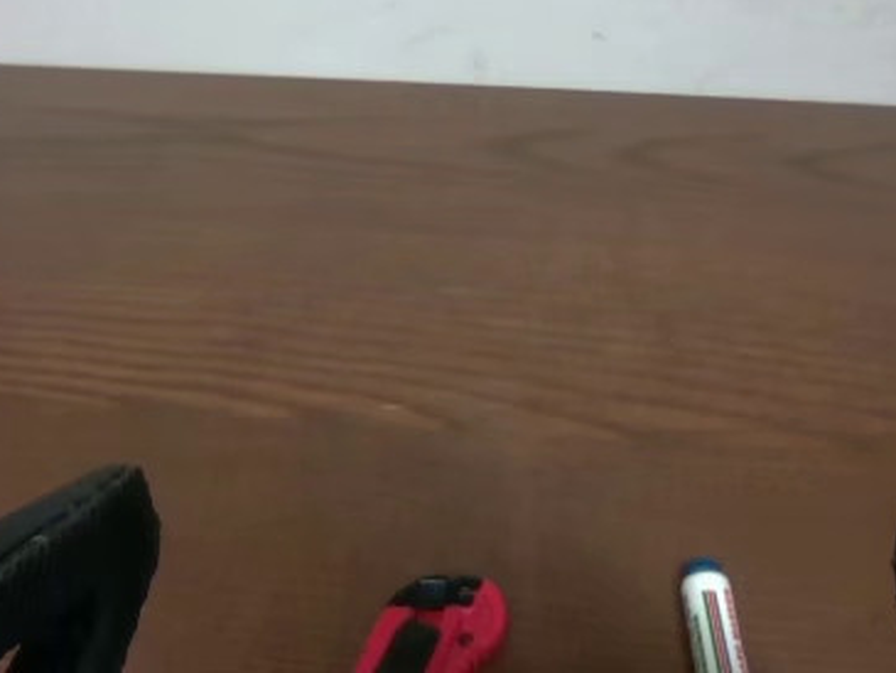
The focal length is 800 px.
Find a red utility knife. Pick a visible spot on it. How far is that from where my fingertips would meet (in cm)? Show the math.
Where the fingertips would meet: at (512, 515), depth ≈ 9.5 cm
Red utility knife: at (440, 632), depth ≈ 23.9 cm
Ahead = object depth - fingertip depth = 23.9 - 9.5 = 14.4 cm
Right of the fingertips ≈ -2.3 cm
Down from the fingertips ≈ 8.7 cm
Total distance = √(ahead² + right² + down²) = √(14.4² + (-2.3)² + 8.7²) = 17.0 cm
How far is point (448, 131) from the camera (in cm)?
54.6
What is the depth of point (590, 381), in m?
0.347
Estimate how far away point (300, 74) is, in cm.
60.6
